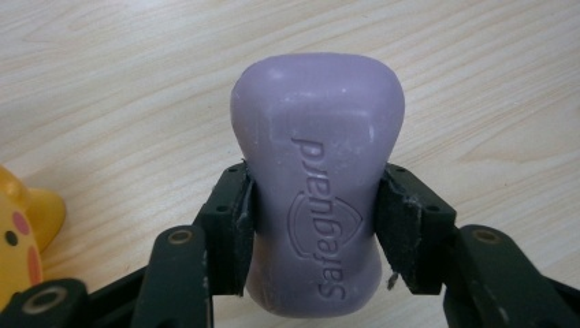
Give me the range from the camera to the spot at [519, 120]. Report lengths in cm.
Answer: Estimated at 18.2 cm.
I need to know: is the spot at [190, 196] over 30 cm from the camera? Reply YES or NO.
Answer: NO.
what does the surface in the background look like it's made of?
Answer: it looks like light wood or a wood-grain laminate.
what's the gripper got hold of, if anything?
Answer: a purple bar of soap
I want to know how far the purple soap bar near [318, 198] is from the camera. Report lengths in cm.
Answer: 8.4 cm.
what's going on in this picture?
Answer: a black gripper is holding a purple safeguard soap bar over a light wood-grain surface, with part of a yellow toy-like object at the left edge.
